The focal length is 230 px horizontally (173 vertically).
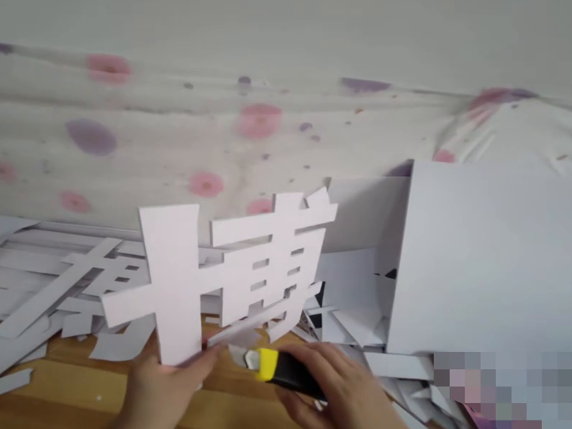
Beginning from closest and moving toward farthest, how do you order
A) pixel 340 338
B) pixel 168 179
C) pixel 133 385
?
pixel 133 385
pixel 340 338
pixel 168 179

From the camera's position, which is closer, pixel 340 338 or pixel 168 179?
pixel 340 338

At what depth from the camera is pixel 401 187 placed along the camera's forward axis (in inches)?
19.69

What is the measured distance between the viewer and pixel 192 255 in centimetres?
16.5

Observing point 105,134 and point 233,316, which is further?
point 105,134

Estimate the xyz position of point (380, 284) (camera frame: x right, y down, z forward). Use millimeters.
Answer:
(192, 196, 519)

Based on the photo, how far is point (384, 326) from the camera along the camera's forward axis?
16.75 inches

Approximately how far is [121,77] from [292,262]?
1.555 feet

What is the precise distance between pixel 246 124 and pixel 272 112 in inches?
1.93

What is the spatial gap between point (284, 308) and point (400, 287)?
0.716 ft

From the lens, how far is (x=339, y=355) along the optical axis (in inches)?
8.66

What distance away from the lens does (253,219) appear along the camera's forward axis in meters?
0.208

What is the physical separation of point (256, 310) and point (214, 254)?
0.134 meters

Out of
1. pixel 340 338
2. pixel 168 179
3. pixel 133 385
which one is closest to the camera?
pixel 133 385

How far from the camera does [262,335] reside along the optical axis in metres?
0.292

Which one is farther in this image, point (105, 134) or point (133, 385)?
point (105, 134)

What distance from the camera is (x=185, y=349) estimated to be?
18.7cm

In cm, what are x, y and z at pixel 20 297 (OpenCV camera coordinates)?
(-45.4, 18.9, 29.5)

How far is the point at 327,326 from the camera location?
0.408 meters

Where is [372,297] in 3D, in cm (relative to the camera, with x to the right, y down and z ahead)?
(16.8, 22.1, 48.6)

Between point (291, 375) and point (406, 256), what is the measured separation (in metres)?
0.320

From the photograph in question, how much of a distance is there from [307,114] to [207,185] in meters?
0.246

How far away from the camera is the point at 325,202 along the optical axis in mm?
294
